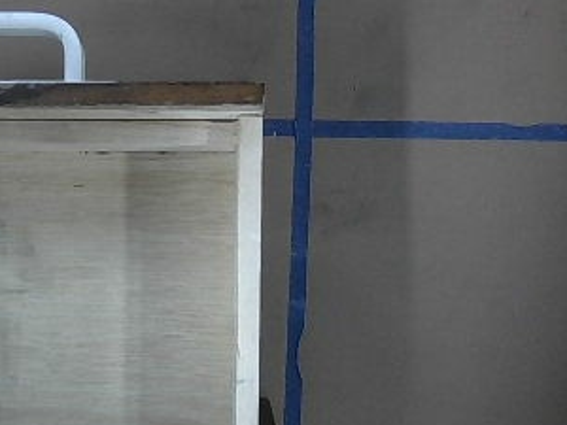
(1) Can you tell me whether pixel (343,337) or the pale wood floor seen at (10,301) is closer to the camera?
Solution: the pale wood floor seen at (10,301)
(2) checking depth order, pixel (51,354) or pixel (80,34) nearer the camera?
Solution: pixel (51,354)
(3) What is the direct line distance between pixel (371,116) and the pale wood floor seen at (10,301)? A rough figure will do. Write numbers in words.
Solution: twenty-three centimetres
(4) How long would a straight line from pixel (227,259) to pixel (343,337) be? A rough figure will do. Write numbers in words.
Solution: fifteen centimetres
(5) How far is pixel (227,259) from me, looking through this camera? A rough figure will do. Write numbers in words.
Solution: forty centimetres
(6) Which has the larger depth value, pixel (36,221) or pixel (371,116)?
Solution: pixel (371,116)
